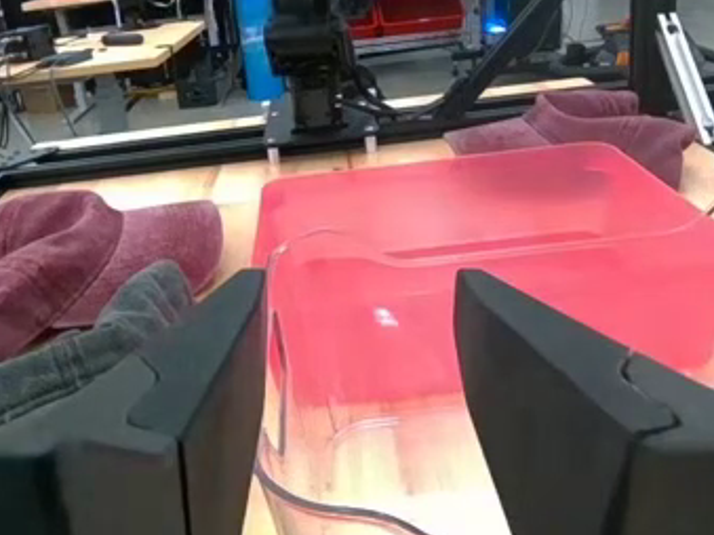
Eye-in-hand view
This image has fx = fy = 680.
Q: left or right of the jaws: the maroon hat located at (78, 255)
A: In the photo, the maroon hat located at (78, 255) is found to the left of the gripper.
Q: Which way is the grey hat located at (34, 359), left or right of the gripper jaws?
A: In the photo, the grey hat located at (34, 359) is found to the left of the gripper.
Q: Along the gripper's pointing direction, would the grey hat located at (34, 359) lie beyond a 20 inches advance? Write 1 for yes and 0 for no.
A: 0
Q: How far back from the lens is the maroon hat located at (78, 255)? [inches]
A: The range from the camera to the maroon hat located at (78, 255) is 18.2 inches.
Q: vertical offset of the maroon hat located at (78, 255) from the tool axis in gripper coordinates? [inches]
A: The up/down move of the end effector in its own frame that lines it up with the maroon hat located at (78, 255) is 5.8 inches down.
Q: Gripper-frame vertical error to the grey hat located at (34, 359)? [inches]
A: For the arm to point straight at the grey hat located at (34, 359), its up/down shift in the gripper's frame is 5.8 inches down.
